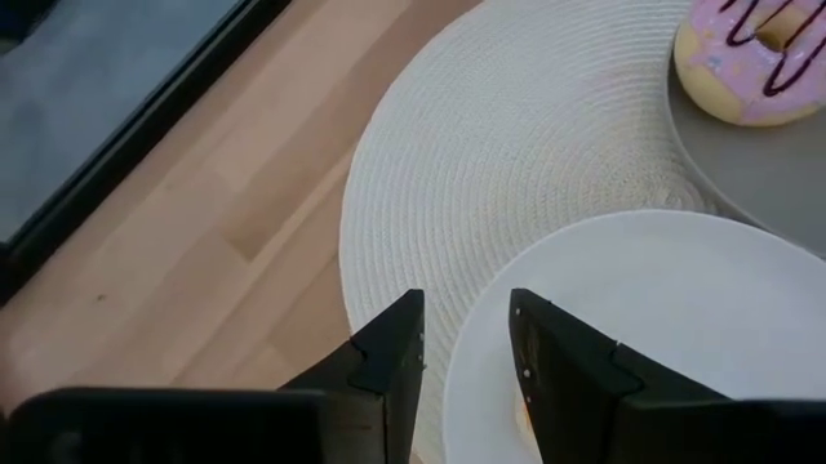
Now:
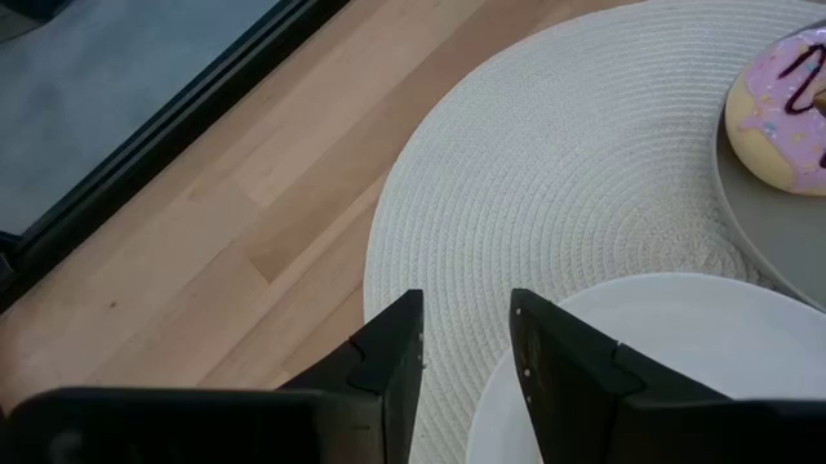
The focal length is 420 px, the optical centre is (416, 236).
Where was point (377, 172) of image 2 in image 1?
[346, 146]
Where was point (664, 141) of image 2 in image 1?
[621, 89]
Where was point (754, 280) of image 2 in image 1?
[713, 212]
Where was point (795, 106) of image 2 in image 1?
[736, 38]
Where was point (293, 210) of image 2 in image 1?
[267, 191]
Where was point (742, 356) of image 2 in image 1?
[703, 286]
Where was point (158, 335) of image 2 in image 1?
[146, 322]
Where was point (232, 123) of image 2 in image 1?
[202, 112]
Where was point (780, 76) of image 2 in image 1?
[721, 10]
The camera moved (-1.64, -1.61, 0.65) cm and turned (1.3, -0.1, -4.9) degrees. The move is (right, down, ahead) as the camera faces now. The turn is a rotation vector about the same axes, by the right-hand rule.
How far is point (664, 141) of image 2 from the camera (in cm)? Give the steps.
Same point in image 1: (621, 89)
Lens distortion: small
Corrected for the turn = (621, 89) rotated by (-1.3, 0.1, 4.9) degrees = (632, 117)
Disparity in x = 632 − 664 = -32 px
Pixels from centre = 632 − 416 = 216 px
Depth = (focal length × move right − pixels from centre × move ahead) ÷ disparity = (420 × (-1.64) − 216 × 0.65) ÷ (-32) = (-688.8 − 140.4) ÷ (-32) = -829.2 ÷ (-32) = 25.9 cm
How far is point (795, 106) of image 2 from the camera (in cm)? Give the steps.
Same point in image 1: (736, 38)
Lens distortion: small
Corrected for the turn = (736, 38) rotated by (-1.3, 0.1, 4.9) degrees = (749, 77)
Disparity in x = 749 − 795 = -46 px
Pixels from centre = 749 − 416 = 333 px
Depth = (focal length × move right − pixels from centre × move ahead) ÷ disparity = (420 × (-1.64) − 333 × 0.65) ÷ (-46) = (-688.8 − 216.45) ÷ (-46) = -905.25 ÷ (-46) = 19.7 cm
